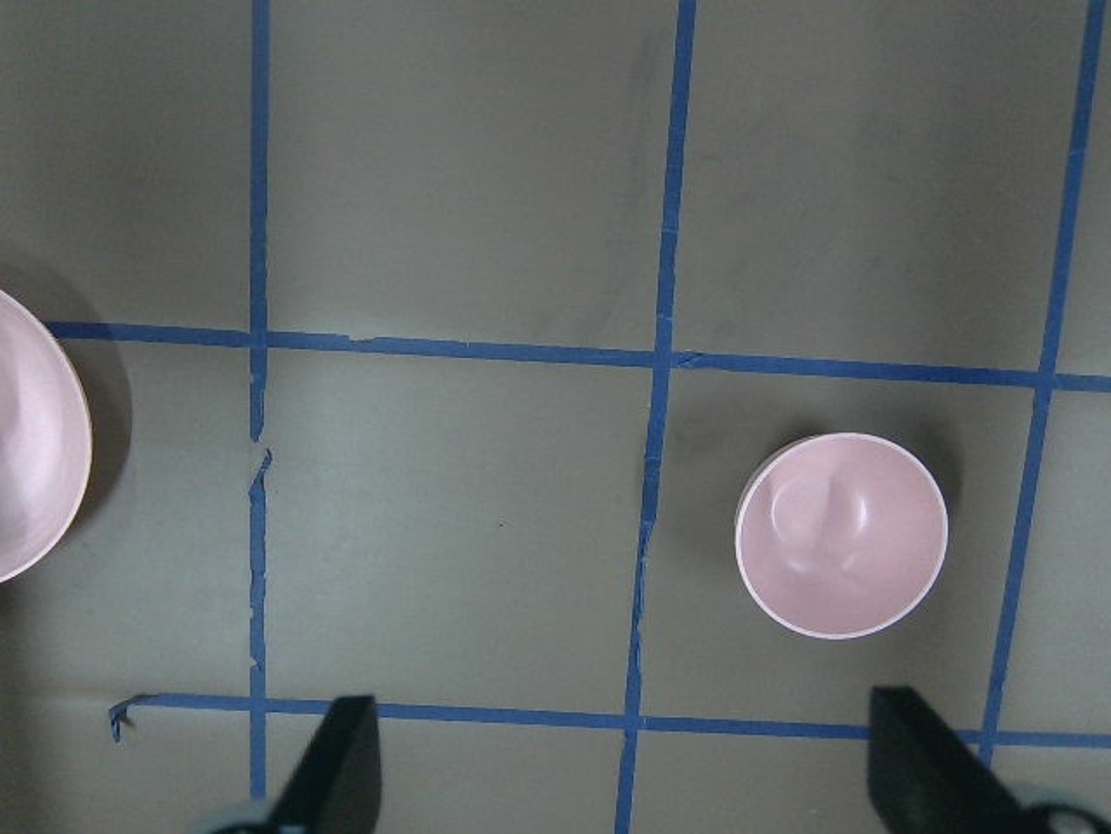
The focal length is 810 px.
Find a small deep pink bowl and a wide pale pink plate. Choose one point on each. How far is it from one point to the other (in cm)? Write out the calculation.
Small deep pink bowl: pixel (842, 522), depth ≈ 49.4 cm
Wide pale pink plate: pixel (44, 412), depth ≈ 47.7 cm
Offset in the image plane ≈ 48.4 cm
Depth offset = 49.4 - 47.7 = 1.7 cm
Total distance = √(offset in the image plane² + depth offset²) = √(48.4² + 1.7²) = 48.4 cm
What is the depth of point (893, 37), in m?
0.457
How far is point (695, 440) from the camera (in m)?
0.493
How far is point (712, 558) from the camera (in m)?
0.505
